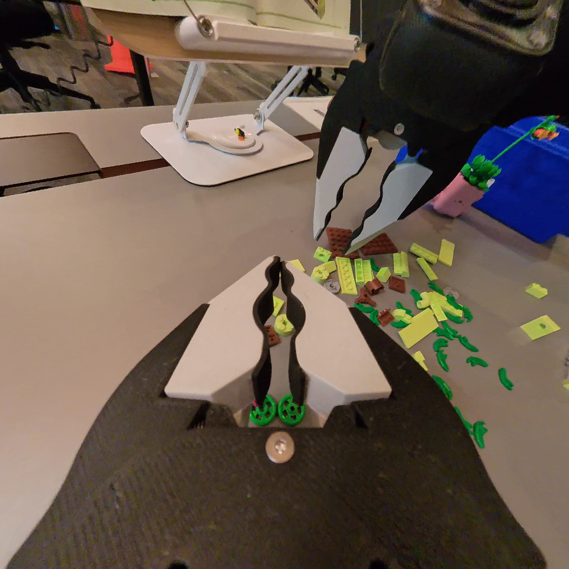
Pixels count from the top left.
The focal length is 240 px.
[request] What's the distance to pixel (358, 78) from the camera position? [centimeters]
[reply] 14.2
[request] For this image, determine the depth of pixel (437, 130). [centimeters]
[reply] 14.3
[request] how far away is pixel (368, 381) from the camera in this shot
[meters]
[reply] 0.068
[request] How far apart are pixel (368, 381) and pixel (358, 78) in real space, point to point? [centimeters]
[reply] 16.9
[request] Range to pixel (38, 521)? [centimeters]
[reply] 11.5
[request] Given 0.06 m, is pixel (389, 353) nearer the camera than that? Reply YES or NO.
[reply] NO
